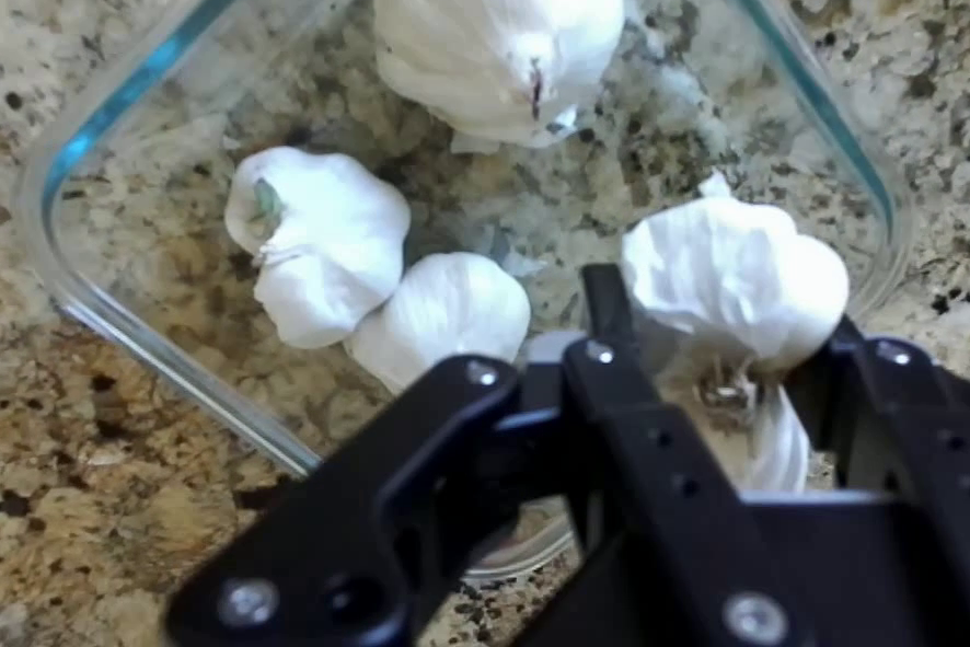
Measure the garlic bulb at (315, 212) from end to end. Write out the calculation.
True span ≈ 4.9 cm
Edge pixels: (287, 146), (361, 320)
Span in the image = sqrt((361 - 287)^2 + (320 - 146)^2) = 189 px
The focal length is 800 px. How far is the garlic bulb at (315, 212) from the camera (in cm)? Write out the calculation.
Distance = focal length * true span / span in the image = 800 * 4.9 / 189 = 20.7 cm
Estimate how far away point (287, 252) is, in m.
0.197
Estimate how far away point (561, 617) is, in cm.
7.9
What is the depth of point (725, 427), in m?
0.156
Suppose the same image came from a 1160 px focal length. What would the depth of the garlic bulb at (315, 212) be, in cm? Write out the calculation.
Distance = focal length * true span / span in the image = 1160 * 4.9 / 189 = 30.1 cm
